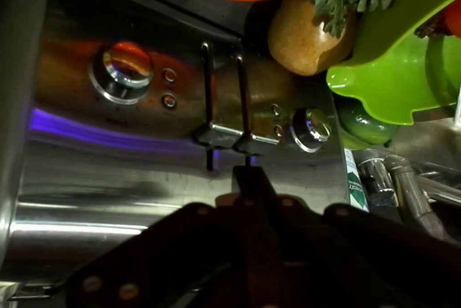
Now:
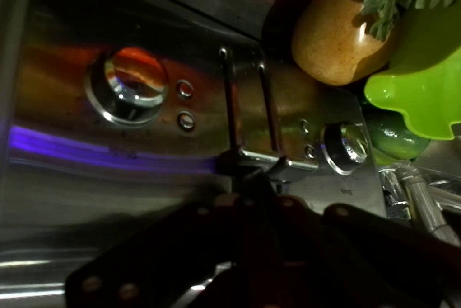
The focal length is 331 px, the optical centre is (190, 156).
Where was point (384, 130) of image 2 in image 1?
[355, 117]
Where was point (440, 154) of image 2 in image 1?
[431, 146]
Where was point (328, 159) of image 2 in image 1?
[295, 138]
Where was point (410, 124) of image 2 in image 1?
[369, 109]
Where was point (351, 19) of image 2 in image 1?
[311, 19]
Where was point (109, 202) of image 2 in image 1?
[106, 161]
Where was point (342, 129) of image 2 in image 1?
[308, 113]
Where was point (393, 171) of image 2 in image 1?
[381, 160]
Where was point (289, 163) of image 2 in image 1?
[253, 136]
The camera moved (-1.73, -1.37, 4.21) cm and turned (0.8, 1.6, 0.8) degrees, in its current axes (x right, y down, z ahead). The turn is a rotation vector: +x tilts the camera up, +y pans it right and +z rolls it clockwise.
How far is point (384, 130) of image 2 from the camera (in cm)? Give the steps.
Match in image 1: (355, 117)
Lens distortion: small
Corrected for the turn = (355, 117) rotated by (-0.8, -1.6, -0.8) degrees = (343, 120)
Parallax in x = 343 - 384 = -41 px
Pixels from centre = 343 - 190 = 153 px
Depth = (focal length · move right - pixels from centre · move ahead) / parallax = (331 · (-1.73) - 153 · 4.21) / (-41) = (-572.63 - 644.13) / (-41) = -1216.76 / (-41) = 29.7 cm
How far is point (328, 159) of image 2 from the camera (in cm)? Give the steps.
Match in image 1: (295, 138)
Lens distortion: small
Corrected for the turn = (295, 138) rotated by (-0.8, -1.6, -0.8) degrees = (285, 141)
Parallax in x = 285 - 328 = -43 px
Pixels from centre = 285 - 190 = 95 px
Depth = (focal length · move right - pixels from centre · move ahead) / parallax = (331 · (-1.73) - 95 · 4.21) / (-43) = (-572.63 - 399.95) / (-43) = -972.58 / (-43) = 22.6 cm
